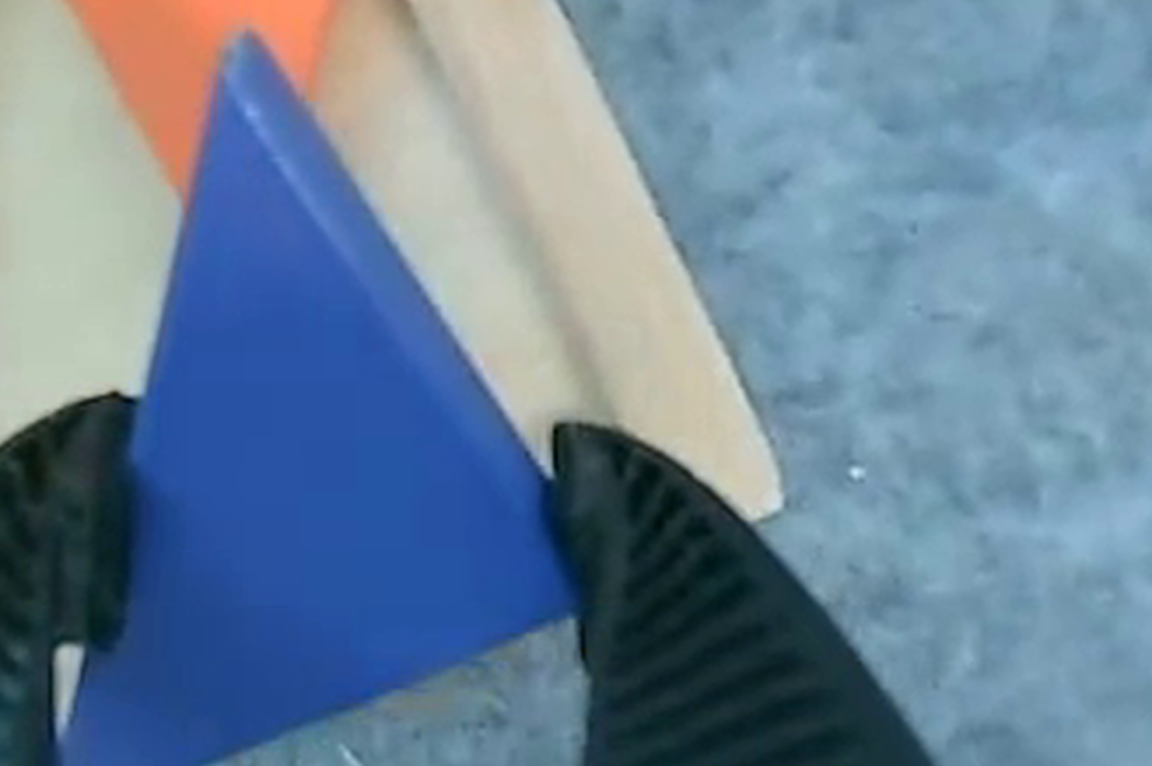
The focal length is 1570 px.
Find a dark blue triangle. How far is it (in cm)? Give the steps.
Position in the image: (292, 372)
Opposite edges: (138, 421), (548, 513)
Apparent span = √((548 - 138)² + (513 - 421)²) = 420 px
Real span ≈ 3.1 cm
Distance from the camera = focal length × real span / apparent span = 1570 × 3.1 / 420 = 11.6 cm
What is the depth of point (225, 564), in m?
0.121
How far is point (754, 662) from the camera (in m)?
0.096
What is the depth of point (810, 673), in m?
0.094
